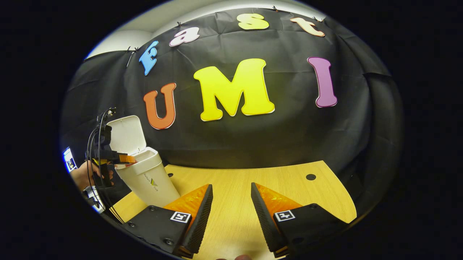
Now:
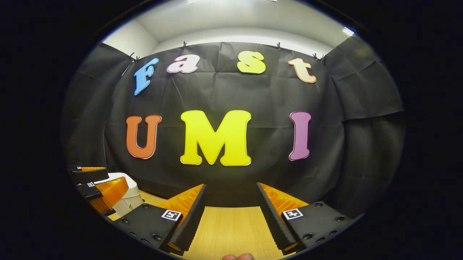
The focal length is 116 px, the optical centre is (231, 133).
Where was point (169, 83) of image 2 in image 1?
[176, 53]
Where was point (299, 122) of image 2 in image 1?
[319, 67]
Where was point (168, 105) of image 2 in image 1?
[180, 71]
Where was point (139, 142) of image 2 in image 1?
[159, 113]
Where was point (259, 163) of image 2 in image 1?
[284, 110]
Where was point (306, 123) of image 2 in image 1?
[327, 68]
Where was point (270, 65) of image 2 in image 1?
[273, 22]
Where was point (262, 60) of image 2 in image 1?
[262, 19]
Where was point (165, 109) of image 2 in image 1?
[178, 75]
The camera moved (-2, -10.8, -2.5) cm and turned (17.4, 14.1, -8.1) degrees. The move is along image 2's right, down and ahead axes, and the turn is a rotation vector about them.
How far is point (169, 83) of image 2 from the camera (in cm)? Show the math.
Same point in image 1: (176, 53)
Lens distortion: too large to triangulate
Depth by eye ≈ 58.8 cm
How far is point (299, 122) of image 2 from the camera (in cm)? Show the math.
Same point in image 1: (319, 67)
Lens distortion: too large to triangulate
Depth by eye ≈ 56.9 cm
